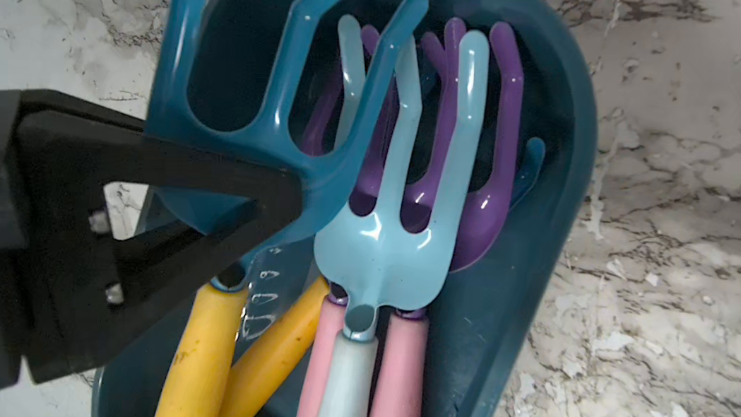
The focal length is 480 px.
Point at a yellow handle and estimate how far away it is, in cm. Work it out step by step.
Location: (196, 382)
Endpoints: (165, 383), (222, 399)
Span in pixels = √((222 - 165)² + (399 - 383)²) = 59 px
Physical span ≈ 2.2 cm
Distance = focal length · physical span / span in pixels = 480 · 2.2 / 59 = 17.9 cm
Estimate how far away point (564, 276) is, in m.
0.197
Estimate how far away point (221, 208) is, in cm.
14.3
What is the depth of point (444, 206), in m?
0.169
